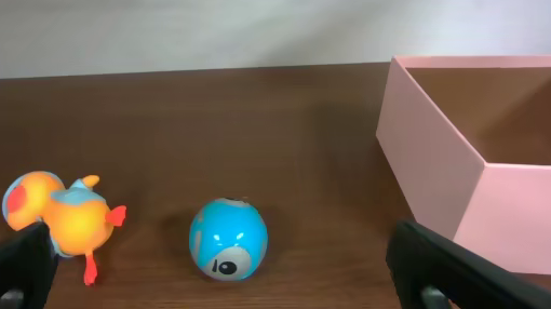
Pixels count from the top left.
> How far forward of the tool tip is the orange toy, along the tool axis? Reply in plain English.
The along-axis distance from the fingertips to the orange toy works out to 14.1 cm.
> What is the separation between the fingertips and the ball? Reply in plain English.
Right now, the ball is 15.5 cm from the gripper tips.
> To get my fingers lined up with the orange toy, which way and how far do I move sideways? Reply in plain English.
With respect to the gripper tips, the lateral displacement of the orange toy is 11.8 cm to the left.
